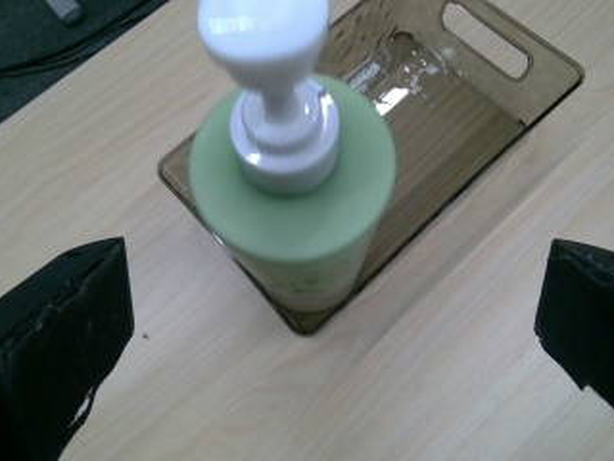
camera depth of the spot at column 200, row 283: 33 cm
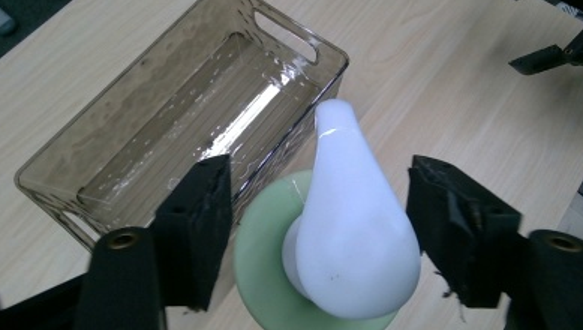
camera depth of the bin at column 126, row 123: 33 cm
